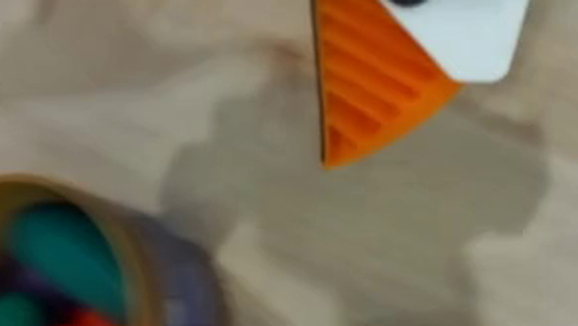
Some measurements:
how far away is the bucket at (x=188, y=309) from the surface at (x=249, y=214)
5.6 cm
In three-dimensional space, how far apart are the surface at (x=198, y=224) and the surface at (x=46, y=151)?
10.0 cm
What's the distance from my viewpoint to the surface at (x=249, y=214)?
34.4 cm
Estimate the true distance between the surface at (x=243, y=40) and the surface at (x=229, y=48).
0.8 cm
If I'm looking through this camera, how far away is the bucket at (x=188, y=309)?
31.0 cm
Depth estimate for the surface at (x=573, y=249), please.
29.2 cm
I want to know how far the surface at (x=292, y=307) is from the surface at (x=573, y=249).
12.4 cm
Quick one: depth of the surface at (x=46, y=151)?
39.0 cm
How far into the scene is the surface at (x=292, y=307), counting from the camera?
32.9 cm
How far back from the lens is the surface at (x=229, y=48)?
36.3 cm
